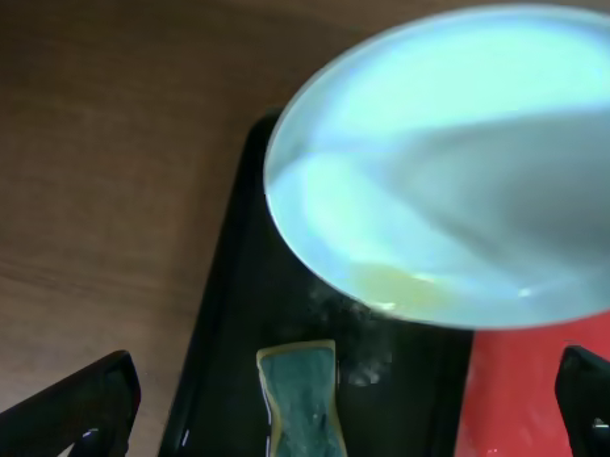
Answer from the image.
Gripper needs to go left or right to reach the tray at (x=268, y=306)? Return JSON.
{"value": "left"}
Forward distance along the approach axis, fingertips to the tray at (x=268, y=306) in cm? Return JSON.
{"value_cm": 19.1}
